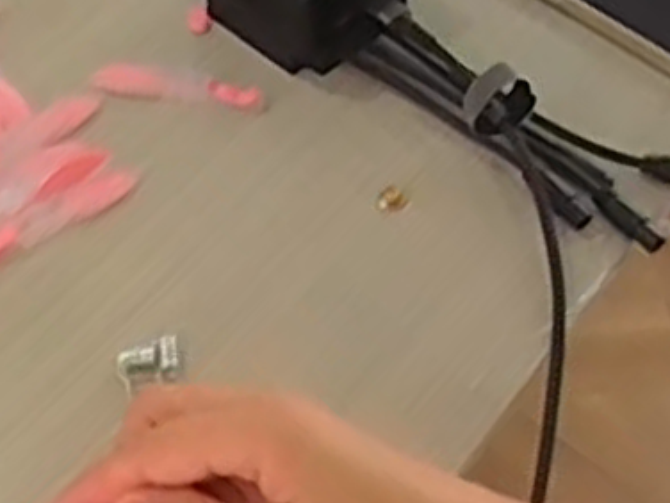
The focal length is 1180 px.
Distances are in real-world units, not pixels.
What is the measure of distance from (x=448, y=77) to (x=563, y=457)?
0.812m

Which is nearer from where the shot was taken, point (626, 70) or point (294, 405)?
point (294, 405)

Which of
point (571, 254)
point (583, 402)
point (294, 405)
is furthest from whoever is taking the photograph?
point (583, 402)

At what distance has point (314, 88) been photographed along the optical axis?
52.5cm

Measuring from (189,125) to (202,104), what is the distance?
12mm

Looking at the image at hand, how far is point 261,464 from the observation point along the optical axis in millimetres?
331

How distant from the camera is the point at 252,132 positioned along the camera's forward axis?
50.6 cm

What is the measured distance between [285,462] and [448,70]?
238 millimetres

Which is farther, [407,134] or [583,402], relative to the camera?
[583,402]

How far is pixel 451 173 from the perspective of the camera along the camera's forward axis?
493 millimetres

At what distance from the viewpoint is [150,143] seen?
1.639 ft

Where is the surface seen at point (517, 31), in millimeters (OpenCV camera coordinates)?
(84, -101, 551)

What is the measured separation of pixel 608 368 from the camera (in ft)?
4.252

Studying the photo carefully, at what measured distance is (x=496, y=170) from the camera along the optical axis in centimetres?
49.4

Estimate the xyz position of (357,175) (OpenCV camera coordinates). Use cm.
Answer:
(0.9, -3.1, 49.2)

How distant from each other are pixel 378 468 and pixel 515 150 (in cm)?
19.2

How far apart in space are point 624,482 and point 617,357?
0.452 feet

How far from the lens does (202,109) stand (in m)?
0.508

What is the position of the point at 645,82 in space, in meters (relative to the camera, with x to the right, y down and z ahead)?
(0.136, -0.074, 0.525)

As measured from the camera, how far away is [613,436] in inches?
49.61

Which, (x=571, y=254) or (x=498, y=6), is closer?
(x=571, y=254)

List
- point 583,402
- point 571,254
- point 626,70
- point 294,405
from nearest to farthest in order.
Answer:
point 294,405, point 571,254, point 626,70, point 583,402

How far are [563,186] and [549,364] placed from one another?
79 millimetres
